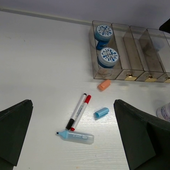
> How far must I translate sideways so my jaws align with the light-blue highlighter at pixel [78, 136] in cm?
right: 0.6 cm
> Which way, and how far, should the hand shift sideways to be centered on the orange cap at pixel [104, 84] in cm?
right: 9.2 cm
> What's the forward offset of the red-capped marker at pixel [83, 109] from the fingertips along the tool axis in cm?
about 12.6 cm
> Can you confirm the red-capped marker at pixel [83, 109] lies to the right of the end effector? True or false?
true
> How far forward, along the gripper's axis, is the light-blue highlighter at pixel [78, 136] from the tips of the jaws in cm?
about 4.7 cm
